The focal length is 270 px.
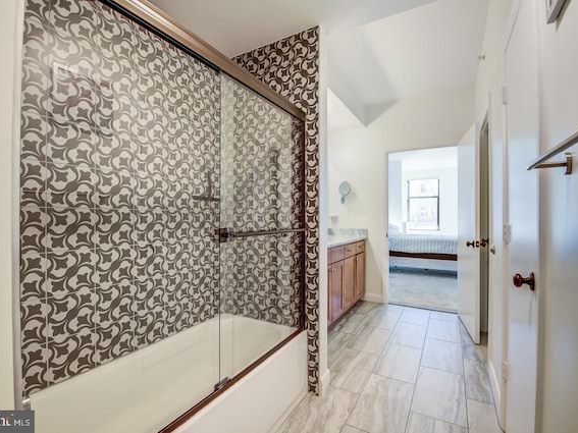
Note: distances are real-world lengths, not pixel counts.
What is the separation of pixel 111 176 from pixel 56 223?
0.39m

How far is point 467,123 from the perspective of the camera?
317 cm

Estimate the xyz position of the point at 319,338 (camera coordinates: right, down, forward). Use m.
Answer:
(0.21, 0.82, 1.84)

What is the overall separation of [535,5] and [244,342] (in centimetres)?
206

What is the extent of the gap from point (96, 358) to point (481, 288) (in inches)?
127

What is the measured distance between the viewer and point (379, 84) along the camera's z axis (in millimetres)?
3141

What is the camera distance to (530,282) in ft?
3.22

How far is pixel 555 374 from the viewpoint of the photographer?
2.67 ft

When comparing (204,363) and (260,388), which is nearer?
(260,388)

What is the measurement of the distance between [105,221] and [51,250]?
301 millimetres

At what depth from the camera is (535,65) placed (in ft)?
3.17

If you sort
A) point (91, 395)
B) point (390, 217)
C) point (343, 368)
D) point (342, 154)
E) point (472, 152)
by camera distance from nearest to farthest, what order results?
1. point (91, 395)
2. point (343, 368)
3. point (472, 152)
4. point (342, 154)
5. point (390, 217)

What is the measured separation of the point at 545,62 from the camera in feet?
2.95

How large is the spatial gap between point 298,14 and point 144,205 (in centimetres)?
158

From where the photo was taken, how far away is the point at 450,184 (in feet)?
24.4

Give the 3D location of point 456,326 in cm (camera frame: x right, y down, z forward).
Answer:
(174, 114, 284)

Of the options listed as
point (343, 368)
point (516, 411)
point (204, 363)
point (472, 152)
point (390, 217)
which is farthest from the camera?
point (390, 217)

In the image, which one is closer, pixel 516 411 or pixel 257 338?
pixel 516 411

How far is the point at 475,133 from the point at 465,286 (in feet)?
4.84

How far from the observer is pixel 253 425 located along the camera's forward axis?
4.41ft

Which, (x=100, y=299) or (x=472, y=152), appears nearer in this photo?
(x=100, y=299)

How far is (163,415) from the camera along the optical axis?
1267mm

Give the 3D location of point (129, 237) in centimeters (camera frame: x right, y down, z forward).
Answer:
(-102, 14, 177)
